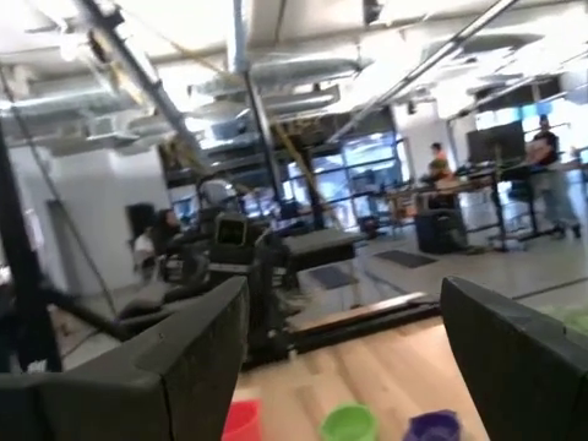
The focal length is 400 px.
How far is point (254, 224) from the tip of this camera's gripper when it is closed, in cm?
53.5

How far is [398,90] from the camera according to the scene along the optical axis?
523.7cm

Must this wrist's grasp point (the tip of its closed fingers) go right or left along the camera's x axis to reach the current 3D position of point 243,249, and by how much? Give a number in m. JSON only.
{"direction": "left", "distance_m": 0.094}

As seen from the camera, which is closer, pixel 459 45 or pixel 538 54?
pixel 459 45

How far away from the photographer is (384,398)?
533 mm

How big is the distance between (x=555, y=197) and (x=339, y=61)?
287.8cm

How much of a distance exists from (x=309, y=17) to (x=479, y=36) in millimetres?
2279

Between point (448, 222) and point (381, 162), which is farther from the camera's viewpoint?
point (381, 162)

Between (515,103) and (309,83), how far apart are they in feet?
9.220

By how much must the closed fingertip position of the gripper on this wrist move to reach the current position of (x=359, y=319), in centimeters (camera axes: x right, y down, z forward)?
(12.2, 18.6, 71.3)

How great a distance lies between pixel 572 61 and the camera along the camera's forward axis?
4915 millimetres

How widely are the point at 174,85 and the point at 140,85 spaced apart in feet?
2.506

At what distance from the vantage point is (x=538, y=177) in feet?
14.366

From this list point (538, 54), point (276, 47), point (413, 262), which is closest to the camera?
point (276, 47)

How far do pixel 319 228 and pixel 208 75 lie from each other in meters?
3.434

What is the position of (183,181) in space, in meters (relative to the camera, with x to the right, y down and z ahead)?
(-1.447, -0.506, 5.310)

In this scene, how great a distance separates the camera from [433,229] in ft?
15.888

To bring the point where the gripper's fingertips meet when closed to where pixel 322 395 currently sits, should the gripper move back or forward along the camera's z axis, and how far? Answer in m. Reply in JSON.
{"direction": "forward", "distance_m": 0.474}

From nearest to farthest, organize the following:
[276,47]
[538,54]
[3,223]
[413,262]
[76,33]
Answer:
[3,223] < [76,33] < [276,47] < [413,262] < [538,54]

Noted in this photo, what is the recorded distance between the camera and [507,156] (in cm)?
425.5

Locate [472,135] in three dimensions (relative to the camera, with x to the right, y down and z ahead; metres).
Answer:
(2.006, -0.955, 4.361)

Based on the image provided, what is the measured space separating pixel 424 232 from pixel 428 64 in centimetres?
205.0

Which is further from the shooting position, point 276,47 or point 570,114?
point 570,114

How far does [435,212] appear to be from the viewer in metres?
4.830

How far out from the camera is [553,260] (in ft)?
12.051

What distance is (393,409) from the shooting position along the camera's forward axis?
50.5cm

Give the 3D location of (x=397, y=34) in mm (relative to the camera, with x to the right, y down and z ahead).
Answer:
(1176, -2097, 4438)
